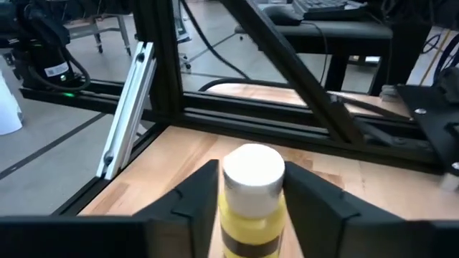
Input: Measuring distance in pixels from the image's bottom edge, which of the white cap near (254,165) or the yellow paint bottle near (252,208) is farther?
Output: the white cap
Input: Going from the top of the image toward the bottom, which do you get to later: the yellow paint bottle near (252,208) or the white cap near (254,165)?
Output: the yellow paint bottle
